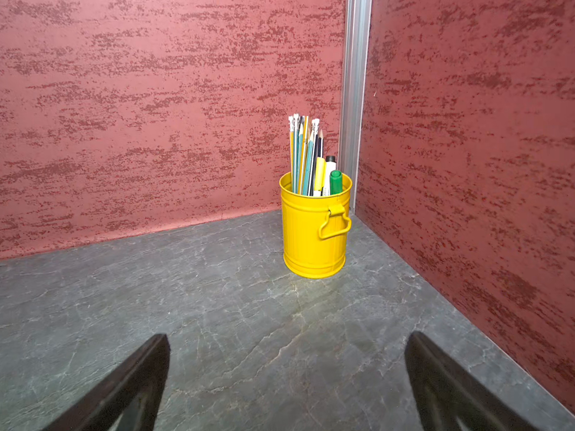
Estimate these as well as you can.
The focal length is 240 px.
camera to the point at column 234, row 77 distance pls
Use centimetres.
41.0
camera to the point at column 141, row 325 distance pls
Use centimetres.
28.1
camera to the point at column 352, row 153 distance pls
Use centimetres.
51.1
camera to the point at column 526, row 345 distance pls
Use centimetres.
26.8
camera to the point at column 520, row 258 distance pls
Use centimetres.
25.9
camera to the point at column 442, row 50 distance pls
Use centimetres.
30.0
